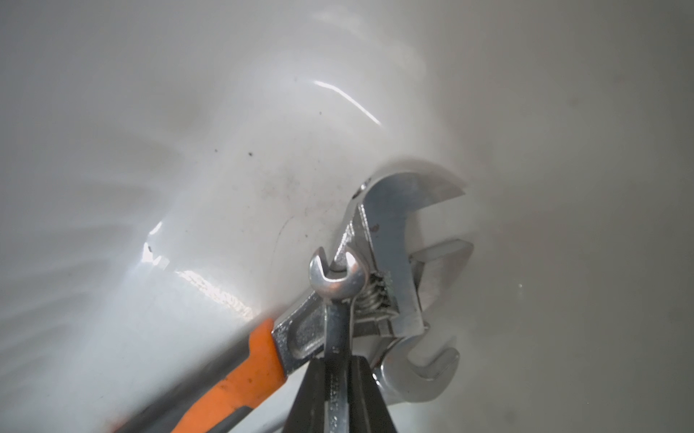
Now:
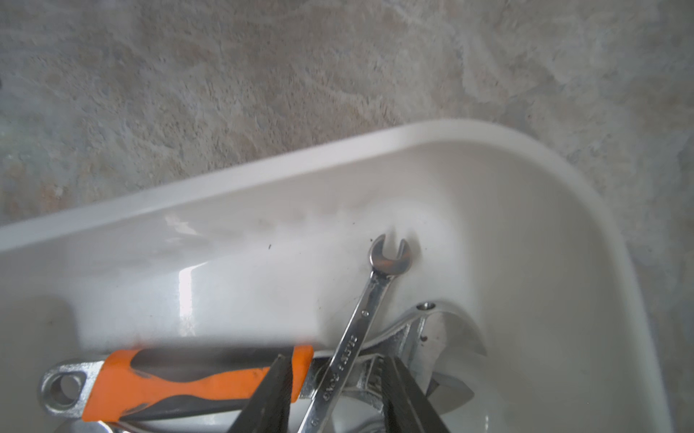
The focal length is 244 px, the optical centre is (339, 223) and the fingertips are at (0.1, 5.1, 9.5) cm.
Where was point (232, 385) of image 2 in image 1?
[209, 411]
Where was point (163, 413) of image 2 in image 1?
out of view
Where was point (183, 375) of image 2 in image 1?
[160, 431]
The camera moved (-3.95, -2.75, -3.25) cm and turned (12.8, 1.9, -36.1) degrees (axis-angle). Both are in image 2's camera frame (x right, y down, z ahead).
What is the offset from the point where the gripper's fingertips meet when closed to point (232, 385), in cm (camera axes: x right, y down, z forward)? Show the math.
Same point in image 1: (209, 411)
Lens distortion: small
Without the rotation = (209, 411) rotated by (-12.8, -1.9, 36.1) degrees = (51, 367)
Parallax in x = 51 − 232 = -181 px
Pixels from centre = 51 − 339 = -288 px
Depth = (focal length × move right − pixels from centre × move ahead) / parallax = (244 × (-3.95) − (-288) × (-3.25)) / (-181) = (-963.8 − 936) / (-181) = -1899.8 / (-181) = 10.5 cm
Right of the camera ≈ -4.6 cm
Down from the camera ≈ 6.5 cm
From the fingertips = (right, down, depth) − fingertips = (-4.6, 6.5, 10.5) − (0.1, 5.1, 9.5) = (-4.7, 1.4, 1.0) cm
Between the fingers? maybe
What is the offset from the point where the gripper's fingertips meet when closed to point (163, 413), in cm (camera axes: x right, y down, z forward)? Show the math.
Same point in image 1: out of view, so can't triangulate
Depth ≈ 10.5 cm
Right of the camera ≈ -7.6 cm
Down from the camera ≈ 7.7 cm
From the fingertips = (right, down, depth) − fingertips = (-7.6, 7.7, 10.5) − (0.1, 5.1, 9.5) = (-7.7, 2.6, 1.0) cm
Between the fingers? no
